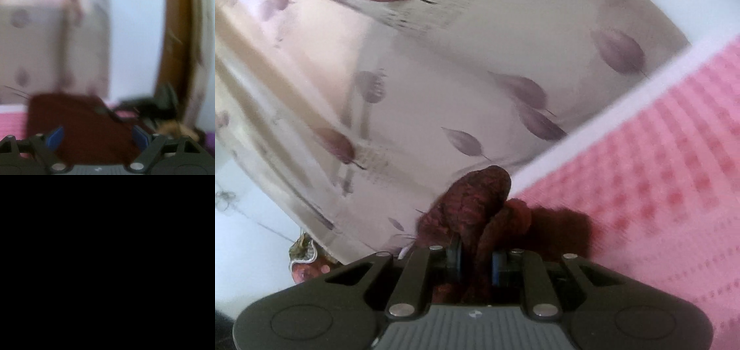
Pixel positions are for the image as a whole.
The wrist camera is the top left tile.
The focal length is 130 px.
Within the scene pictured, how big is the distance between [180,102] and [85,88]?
0.943 meters

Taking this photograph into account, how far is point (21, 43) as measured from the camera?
392mm

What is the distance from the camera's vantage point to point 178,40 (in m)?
0.944

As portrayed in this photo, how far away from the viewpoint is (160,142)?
0.082 meters

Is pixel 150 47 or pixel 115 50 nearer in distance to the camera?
pixel 115 50

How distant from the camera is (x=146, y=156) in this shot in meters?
0.067

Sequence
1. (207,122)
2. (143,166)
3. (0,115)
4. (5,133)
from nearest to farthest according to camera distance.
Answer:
(143,166), (5,133), (0,115), (207,122)

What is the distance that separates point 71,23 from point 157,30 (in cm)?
57.3

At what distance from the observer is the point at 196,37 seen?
38.54 inches

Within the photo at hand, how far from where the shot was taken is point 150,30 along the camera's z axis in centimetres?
73.9

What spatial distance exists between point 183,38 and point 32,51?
1.123 metres

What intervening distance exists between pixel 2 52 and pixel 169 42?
1.006m

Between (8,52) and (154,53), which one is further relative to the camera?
(154,53)

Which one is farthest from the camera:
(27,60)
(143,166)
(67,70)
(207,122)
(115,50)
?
(207,122)

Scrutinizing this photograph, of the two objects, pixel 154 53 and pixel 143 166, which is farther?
pixel 154 53

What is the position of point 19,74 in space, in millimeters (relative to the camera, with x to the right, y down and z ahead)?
(-326, -55, 421)

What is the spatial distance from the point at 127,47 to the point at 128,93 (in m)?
0.262

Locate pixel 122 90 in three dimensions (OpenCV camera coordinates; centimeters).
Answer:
(8.2, 1.4, 73.8)

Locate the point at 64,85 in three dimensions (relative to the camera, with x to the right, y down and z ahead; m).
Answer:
(-0.178, -0.009, 0.534)

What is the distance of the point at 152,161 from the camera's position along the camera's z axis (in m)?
0.063

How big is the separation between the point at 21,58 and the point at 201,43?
130.9 centimetres

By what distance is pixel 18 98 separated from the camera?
0.440 m

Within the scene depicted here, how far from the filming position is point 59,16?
1.436ft
